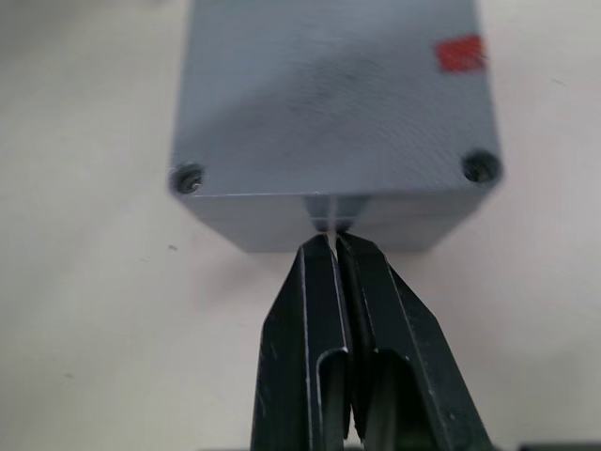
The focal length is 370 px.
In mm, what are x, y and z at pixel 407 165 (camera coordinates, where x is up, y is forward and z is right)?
(12, 77, 23)

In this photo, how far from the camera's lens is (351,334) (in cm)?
6.9

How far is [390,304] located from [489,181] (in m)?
0.036

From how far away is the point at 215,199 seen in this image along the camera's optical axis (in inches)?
3.31

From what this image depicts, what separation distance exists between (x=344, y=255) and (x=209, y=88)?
5.2 cm

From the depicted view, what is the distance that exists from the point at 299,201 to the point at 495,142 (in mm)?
47

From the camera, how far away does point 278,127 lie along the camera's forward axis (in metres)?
0.084

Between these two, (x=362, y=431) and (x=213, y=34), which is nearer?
(x=362, y=431)

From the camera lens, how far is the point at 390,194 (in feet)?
0.252

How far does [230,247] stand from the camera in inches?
5.33

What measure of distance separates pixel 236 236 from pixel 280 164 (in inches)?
1.44

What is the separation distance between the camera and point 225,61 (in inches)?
3.55

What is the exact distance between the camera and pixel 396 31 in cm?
8.6

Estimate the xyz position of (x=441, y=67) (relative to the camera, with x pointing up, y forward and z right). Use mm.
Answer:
(35, 82, 33)

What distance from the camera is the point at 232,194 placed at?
0.082 m

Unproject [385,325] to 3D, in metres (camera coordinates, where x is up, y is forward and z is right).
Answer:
(-0.018, 0.063, 0.015)

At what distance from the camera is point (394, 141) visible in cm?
7.9

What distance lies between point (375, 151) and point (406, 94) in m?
0.015
